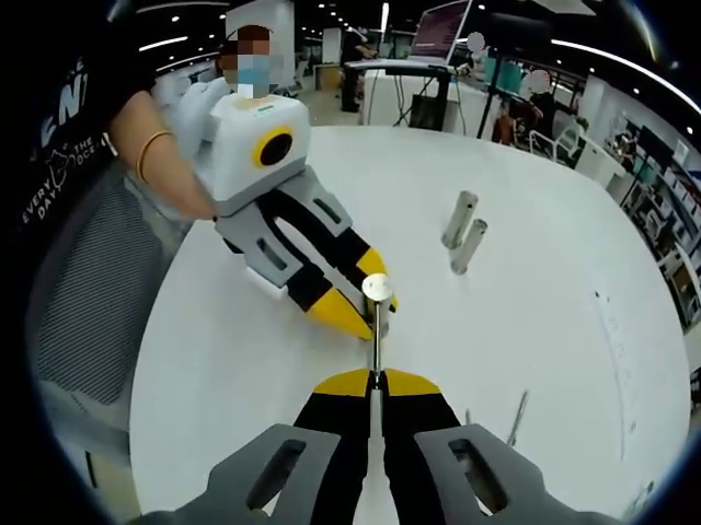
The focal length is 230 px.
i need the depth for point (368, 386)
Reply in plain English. 3.6 inches or so.
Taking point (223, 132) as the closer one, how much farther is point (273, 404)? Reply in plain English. The gap is 2.4 inches.
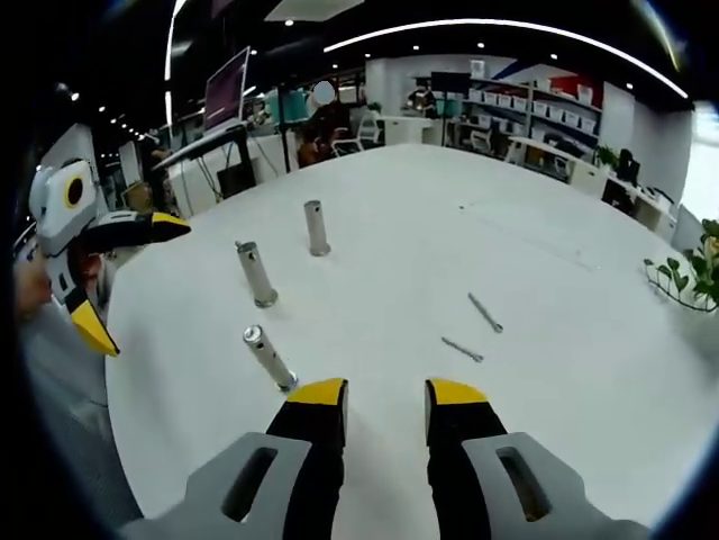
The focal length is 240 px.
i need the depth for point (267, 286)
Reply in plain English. 8.3 inches or so.
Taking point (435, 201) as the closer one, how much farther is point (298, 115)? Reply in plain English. The gap is 40.6 inches.
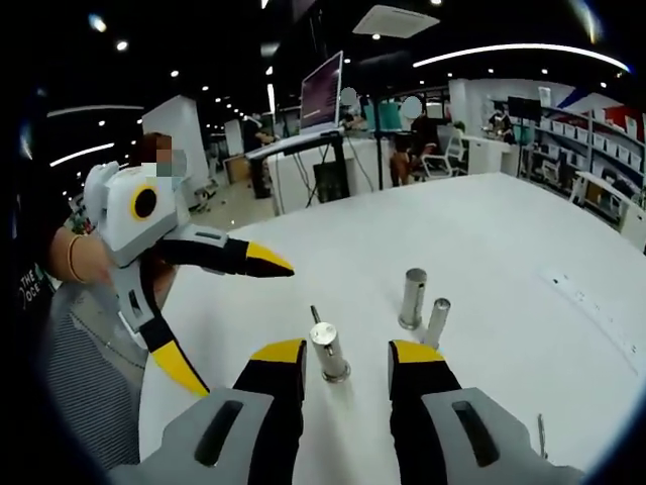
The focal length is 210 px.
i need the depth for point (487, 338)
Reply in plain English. 6.4 inches or so.
